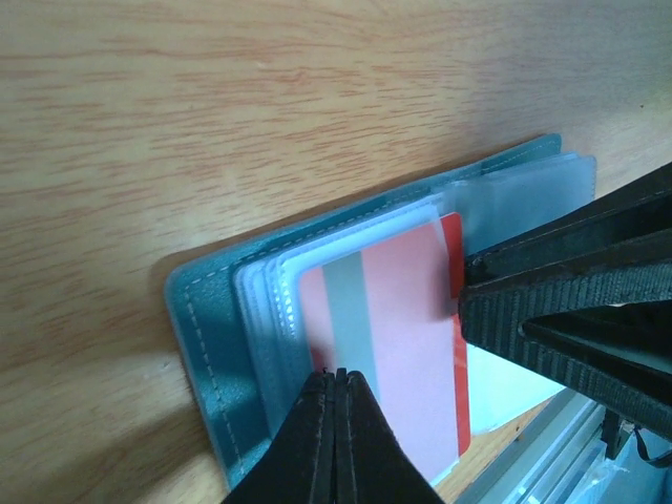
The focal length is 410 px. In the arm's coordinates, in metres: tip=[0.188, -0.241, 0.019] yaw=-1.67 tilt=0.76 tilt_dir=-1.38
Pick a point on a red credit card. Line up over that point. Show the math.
Red credit card: at (394, 336)
Where the gripper would land: (303, 373)
Offset right in the image ≈ 0.021 m
Offset up in the image ≈ 0.007 m
Image right, in the arm's axes = (cos(yaw), sin(yaw)) = (cos(-1.67), sin(-1.67)) = (-0.099, -0.995)
Image up, in the arm's axes = (-sin(yaw), cos(yaw)) = (0.995, -0.099)
Move = offset right × image right + offset up × image up = 0.021 × (-0.099, -0.995) + 0.007 × (0.995, -0.099) = (0.005, -0.022) m
Goal = tip + move = (0.188, -0.241) + (0.005, -0.022) = (0.193, -0.263) m
Distance to move = √(0.005² + (-0.022)²) = 0.023 m
Lined up already (within 0.02 m)? 0.023 ≥ 0.02, so no
